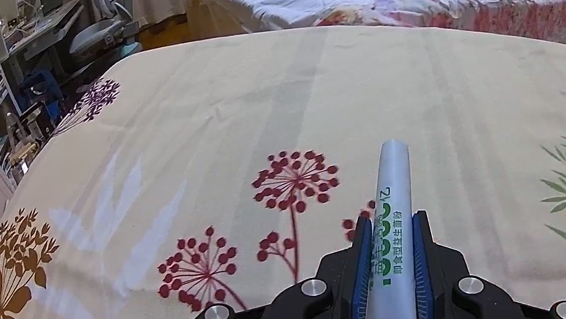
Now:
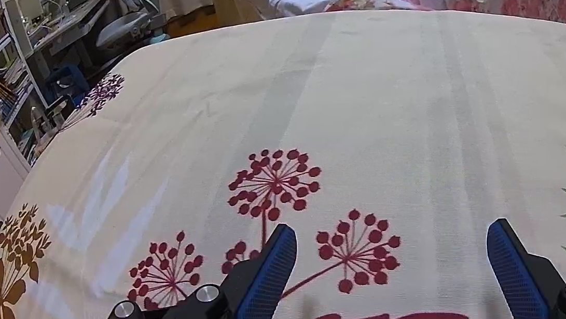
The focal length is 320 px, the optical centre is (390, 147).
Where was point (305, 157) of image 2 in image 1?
[321, 157]
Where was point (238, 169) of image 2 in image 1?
[259, 168]
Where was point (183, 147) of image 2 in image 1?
[198, 149]
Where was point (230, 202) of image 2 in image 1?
[256, 198]
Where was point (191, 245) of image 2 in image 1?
[222, 238]
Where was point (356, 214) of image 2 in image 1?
[373, 204]
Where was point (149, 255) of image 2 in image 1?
[178, 251]
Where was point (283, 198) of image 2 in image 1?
[307, 193]
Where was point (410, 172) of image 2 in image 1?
[414, 168]
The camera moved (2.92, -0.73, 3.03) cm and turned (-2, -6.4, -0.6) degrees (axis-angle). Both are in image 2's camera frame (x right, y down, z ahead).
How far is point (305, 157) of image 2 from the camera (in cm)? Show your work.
In image 1: (321, 157)
Lens distortion: small
Corrected for the turn = (321, 157) rotated by (2, 6.4, 0.6) degrees = (358, 145)
Shift in x = 358 - 305 = 53 px
Pixels from centre = 358 - 390 = -32 px
Depth = (focal length · move right - pixels from centre · move ahead) / shift = (320 · 2.92 - (-32) · 3.03) / 53 = (934.4 - (-96.96)) / 53 = 1031.36 / 53 = 19.5 cm
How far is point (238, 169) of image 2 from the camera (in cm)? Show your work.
In image 1: (259, 168)
Lens distortion: too large to triangulate
Depth by eye ≈ 18.4 cm
